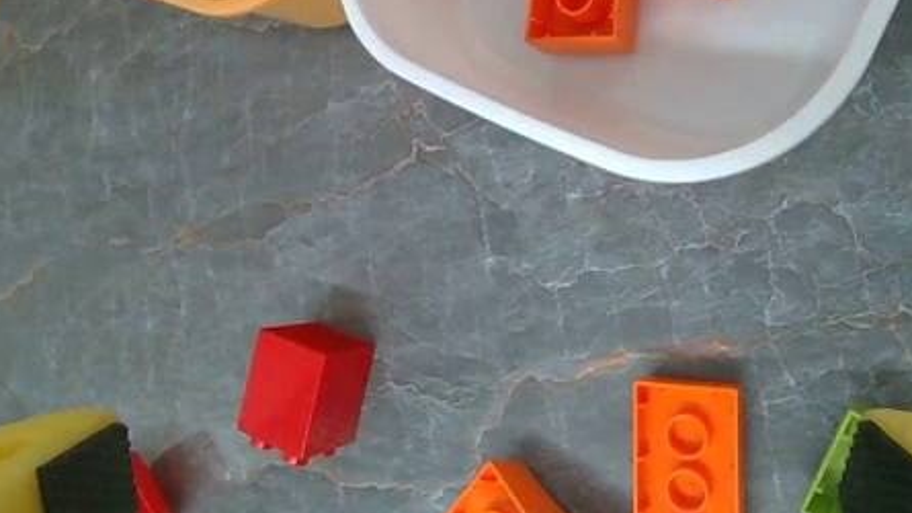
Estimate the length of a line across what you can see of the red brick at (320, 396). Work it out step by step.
True size ≈ 4.4 cm
Opposite edges: (246, 380), (362, 406)
Size in the image = √((362 - 246)² + (406 - 380)²) = 119 px
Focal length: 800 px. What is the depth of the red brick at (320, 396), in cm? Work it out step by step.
Depth = focal length × true size / size in the image = 800 × 4.4 / 119 = 29.6 cm
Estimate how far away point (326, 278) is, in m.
0.32
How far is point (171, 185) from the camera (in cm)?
36.4
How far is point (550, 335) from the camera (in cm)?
27.6
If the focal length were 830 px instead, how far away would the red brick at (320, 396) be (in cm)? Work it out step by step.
Depth = focal length × true size / size in the image = 830 × 4.4 / 119 = 30.7 cm
